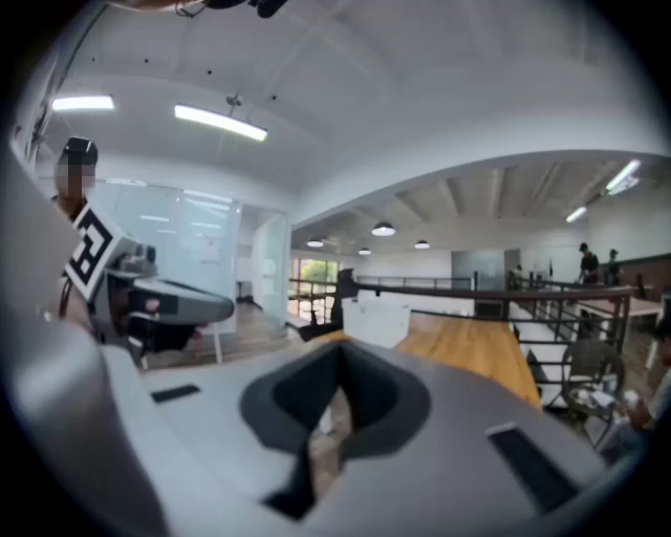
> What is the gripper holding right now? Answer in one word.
Nothing
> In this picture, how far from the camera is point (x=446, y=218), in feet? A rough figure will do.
19
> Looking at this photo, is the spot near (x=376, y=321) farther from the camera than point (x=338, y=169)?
no
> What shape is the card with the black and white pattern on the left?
It is a flat square, seen at an angle.
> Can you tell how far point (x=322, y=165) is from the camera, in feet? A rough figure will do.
9
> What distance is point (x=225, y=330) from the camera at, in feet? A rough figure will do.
8
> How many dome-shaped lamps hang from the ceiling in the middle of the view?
There are three dome-shaped lamps hanging there.
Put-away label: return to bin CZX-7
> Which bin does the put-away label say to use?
Bin CZX-7
